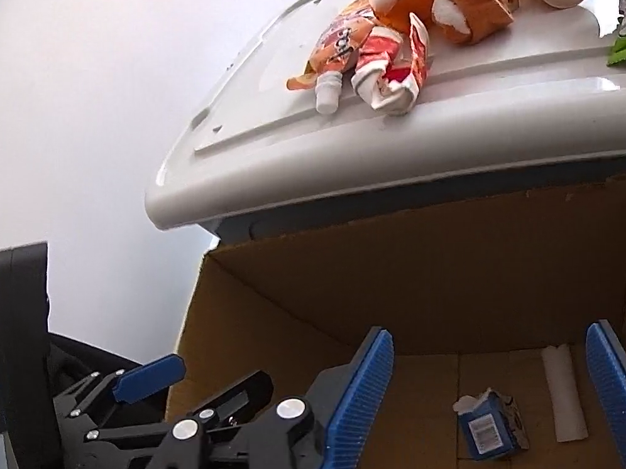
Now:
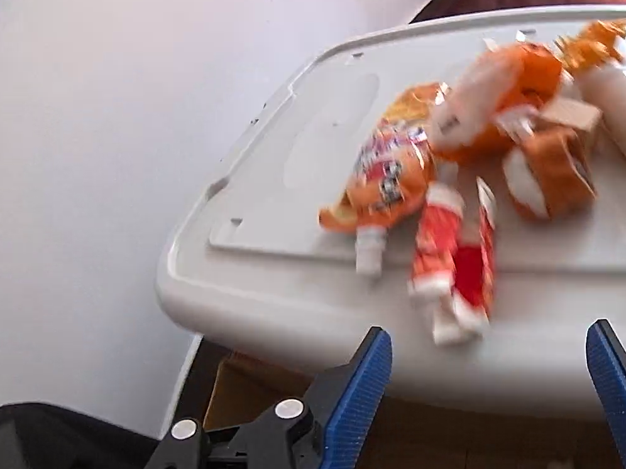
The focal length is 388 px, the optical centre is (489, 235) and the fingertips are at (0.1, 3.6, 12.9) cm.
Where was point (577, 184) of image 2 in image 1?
[488, 1]
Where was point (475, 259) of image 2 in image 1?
[409, 61]
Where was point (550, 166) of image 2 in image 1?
out of view
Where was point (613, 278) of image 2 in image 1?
[531, 65]
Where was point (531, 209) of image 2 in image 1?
[454, 27]
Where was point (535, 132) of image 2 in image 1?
out of view
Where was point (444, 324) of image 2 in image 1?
[382, 98]
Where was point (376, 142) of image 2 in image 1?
[332, 25]
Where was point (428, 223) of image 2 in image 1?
[369, 43]
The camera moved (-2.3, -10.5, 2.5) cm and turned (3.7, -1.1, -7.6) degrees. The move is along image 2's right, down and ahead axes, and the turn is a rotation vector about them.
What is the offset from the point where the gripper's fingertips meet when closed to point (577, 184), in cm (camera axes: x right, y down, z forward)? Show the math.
Same point in image 1: (488, 1)
Lens distortion: too large to triangulate
Depth ≈ 19.2 cm
Right of the camera = (x - centre x) × depth / focal length = (577 - 489) × 19.2 / 388 = 4.4 cm
Down from the camera = (y - centre y) × depth / focal length = (184 - 235) × 19.2 / 388 = -2.5 cm
Offset = (right, down, depth) - fingertips = (4.4, -2.5, 19.2) - (0.1, 3.6, 12.9) = (4.3, -6.1, 6.3) cm
Is that point where the fingertips would close? no
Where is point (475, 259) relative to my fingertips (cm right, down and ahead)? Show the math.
Same point in image 1: (409, 61)
Lens distortion: too large to triangulate
Depth ≈ 17.5 cm
Right of the camera = (x - centre x) × depth / focal length = (475 - 489) × 17.5 / 388 = -0.6 cm
Down from the camera = (y - centre y) × depth / focal length = (259 - 235) × 17.5 / 388 = 1.1 cm
Offset = (right, down, depth) - fingertips = (-0.6, 1.1, 17.5) - (0.1, 3.6, 12.9) = (-0.7, -2.5, 4.6) cm
Is that point where the fingertips would close? no
